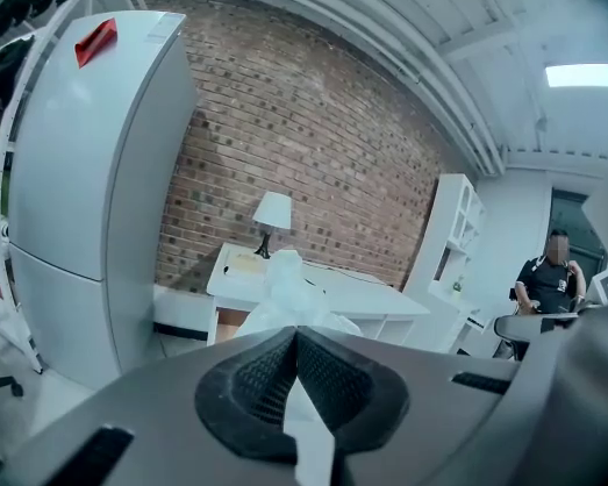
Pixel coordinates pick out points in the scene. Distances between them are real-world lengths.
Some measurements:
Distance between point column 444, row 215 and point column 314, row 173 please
Roughly 136.5 centimeters in a straight line.
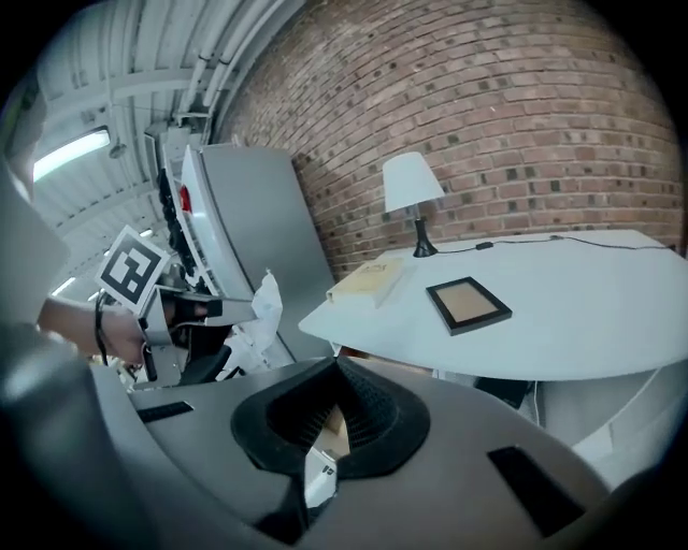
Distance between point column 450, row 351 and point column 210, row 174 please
Roughly 94.5 centimeters in a straight line.
